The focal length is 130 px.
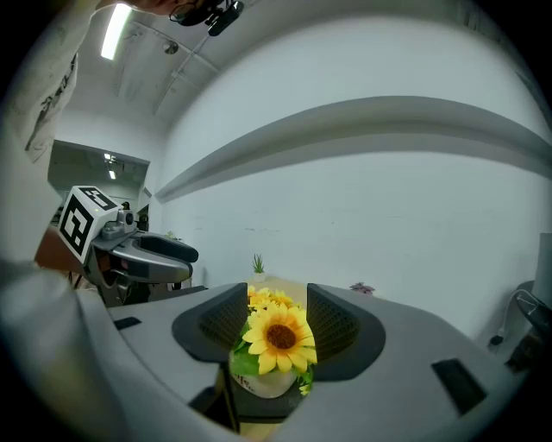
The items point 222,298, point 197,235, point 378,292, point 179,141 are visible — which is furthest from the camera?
point 179,141

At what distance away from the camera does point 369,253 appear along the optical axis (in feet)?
1.430

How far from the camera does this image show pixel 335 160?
51.6cm

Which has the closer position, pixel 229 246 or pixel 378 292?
pixel 378 292

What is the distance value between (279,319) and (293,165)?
62.9 cm

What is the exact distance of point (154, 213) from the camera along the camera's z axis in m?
1.930

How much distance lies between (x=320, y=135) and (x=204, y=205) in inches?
39.39

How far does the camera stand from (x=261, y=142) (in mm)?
669

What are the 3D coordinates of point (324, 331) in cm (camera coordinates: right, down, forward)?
(3.7, 8.5, 7.9)

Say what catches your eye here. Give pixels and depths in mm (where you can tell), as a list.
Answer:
- pot [260, 382]
- big sunflower [280, 337]: 119 mm

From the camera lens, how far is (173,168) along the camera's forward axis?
1.252 meters

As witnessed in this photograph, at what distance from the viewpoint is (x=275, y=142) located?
0.664m

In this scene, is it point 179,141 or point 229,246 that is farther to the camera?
point 179,141

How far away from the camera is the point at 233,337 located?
7.6cm

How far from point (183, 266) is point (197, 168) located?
114.3 centimetres

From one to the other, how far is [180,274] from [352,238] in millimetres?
539

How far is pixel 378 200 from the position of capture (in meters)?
0.428

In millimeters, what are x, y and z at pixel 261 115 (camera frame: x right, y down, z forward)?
(-75, -532, 559)
